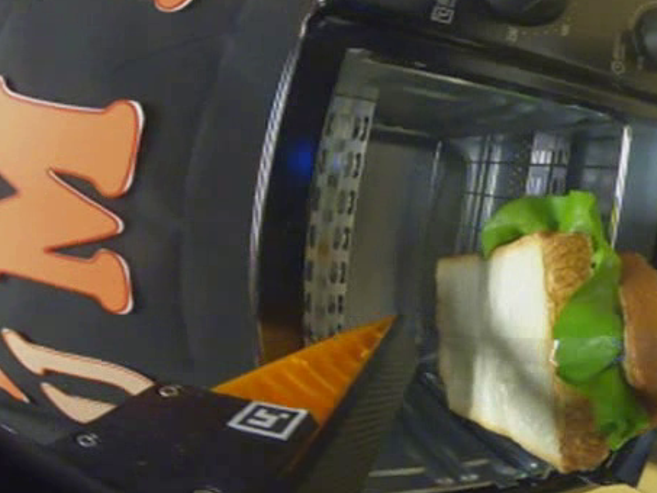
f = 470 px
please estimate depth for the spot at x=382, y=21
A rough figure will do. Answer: It's roughly 13 cm from the lens.
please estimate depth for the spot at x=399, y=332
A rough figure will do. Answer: It's roughly 16 cm from the lens.
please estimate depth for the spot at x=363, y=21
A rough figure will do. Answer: It's roughly 13 cm from the lens.
